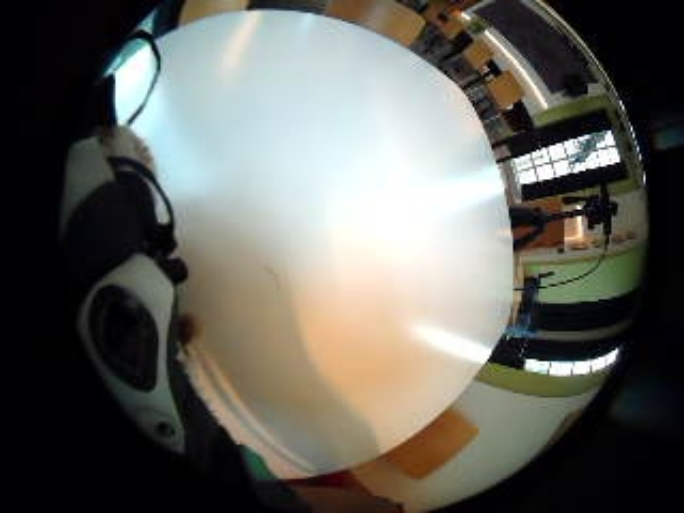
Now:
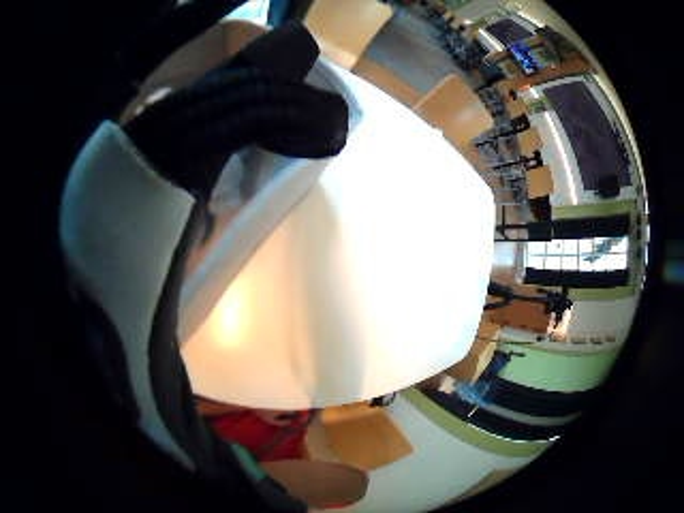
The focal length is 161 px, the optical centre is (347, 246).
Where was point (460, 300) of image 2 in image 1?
[484, 239]
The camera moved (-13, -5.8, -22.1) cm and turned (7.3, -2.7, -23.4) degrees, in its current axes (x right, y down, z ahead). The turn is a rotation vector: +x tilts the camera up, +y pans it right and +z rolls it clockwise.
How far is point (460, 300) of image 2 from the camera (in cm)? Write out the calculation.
Match in image 1: (484, 239)
Lens distortion: too large to triangulate
Estimated depth ≈ 42.6 cm
